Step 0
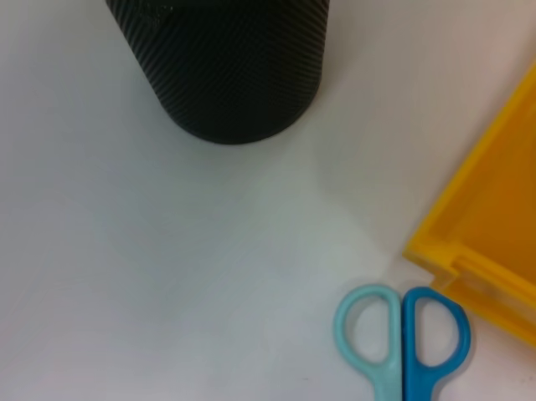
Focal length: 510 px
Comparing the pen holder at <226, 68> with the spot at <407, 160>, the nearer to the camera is the pen holder at <226, 68>.
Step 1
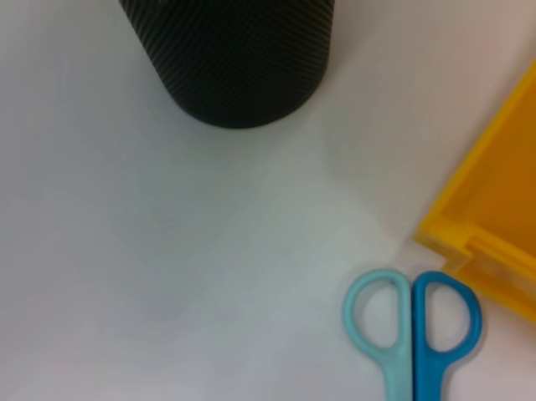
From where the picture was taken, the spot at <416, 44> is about nine inches away.
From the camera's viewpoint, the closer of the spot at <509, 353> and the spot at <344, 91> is the spot at <509, 353>.
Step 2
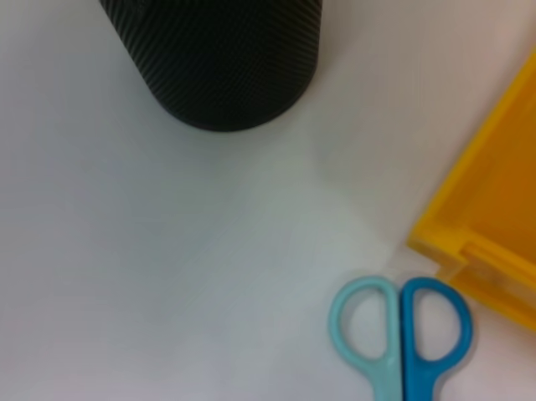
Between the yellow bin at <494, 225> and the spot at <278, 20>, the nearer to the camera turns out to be the spot at <278, 20>.
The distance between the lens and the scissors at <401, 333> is seven inches.
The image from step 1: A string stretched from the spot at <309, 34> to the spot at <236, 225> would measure three inches.
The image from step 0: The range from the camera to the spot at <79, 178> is nine inches.
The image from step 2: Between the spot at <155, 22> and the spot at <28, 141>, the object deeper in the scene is the spot at <28, 141>.
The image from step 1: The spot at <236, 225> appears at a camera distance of eight inches.
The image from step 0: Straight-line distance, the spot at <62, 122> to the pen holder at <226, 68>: four inches.
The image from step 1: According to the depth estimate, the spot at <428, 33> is nine inches from the camera.
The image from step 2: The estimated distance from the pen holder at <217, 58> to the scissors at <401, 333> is five inches.
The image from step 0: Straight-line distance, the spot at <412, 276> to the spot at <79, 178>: six inches.
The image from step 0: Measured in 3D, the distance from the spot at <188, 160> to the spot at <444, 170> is four inches.
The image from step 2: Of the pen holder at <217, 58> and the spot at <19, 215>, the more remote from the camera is the spot at <19, 215>.
